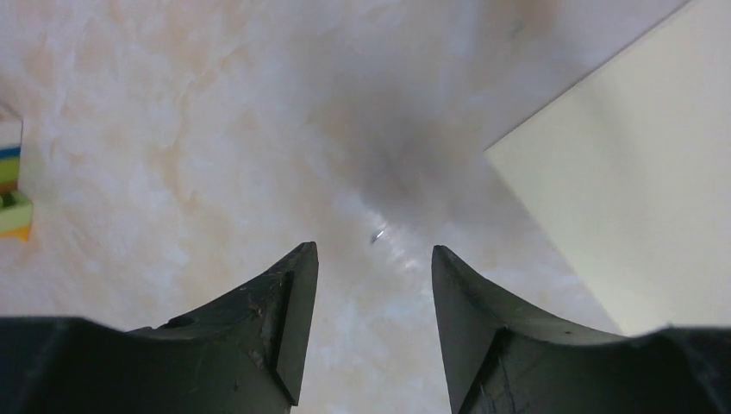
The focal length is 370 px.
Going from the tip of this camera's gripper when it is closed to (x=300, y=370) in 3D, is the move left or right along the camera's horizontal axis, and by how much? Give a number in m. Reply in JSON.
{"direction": "left", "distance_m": 0.023}

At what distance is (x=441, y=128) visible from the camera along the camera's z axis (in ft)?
0.502

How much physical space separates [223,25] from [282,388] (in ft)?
0.516

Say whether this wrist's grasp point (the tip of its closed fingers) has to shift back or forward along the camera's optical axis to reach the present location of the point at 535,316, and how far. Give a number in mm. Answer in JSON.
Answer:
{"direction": "back", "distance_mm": 70}

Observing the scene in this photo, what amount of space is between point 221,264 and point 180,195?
0.151 ft

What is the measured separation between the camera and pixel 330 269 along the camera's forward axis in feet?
0.635

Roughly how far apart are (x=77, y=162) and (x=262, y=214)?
137 mm

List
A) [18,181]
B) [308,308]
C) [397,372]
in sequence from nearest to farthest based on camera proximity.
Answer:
1. [308,308]
2. [397,372]
3. [18,181]

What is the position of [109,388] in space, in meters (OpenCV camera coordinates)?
(-0.027, 0.019, 0.039)

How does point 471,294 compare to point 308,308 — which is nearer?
point 471,294

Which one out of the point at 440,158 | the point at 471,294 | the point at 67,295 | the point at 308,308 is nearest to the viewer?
the point at 471,294

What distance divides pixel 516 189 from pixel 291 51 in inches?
4.45

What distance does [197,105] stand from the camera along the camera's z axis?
0.189 metres

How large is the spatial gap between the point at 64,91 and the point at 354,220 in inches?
7.55

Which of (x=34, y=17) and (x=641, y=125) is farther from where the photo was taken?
(x=34, y=17)

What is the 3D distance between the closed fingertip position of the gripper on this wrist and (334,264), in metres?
0.048

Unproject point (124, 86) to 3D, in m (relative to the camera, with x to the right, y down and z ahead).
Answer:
(-0.135, -0.066, 0.201)

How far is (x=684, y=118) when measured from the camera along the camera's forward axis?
4.93 inches

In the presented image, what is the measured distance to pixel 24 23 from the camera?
210 mm

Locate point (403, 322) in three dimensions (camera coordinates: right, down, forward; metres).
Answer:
(0.016, 0.058, 0.189)

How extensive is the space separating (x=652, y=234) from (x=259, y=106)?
0.571ft

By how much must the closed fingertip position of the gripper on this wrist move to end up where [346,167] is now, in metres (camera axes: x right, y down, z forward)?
(-0.012, -0.037, 0.023)

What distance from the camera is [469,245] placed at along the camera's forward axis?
16.5cm

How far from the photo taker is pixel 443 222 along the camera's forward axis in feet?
0.542

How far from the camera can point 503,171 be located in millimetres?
150

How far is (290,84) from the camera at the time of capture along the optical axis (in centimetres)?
16.9

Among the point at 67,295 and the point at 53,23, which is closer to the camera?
the point at 53,23
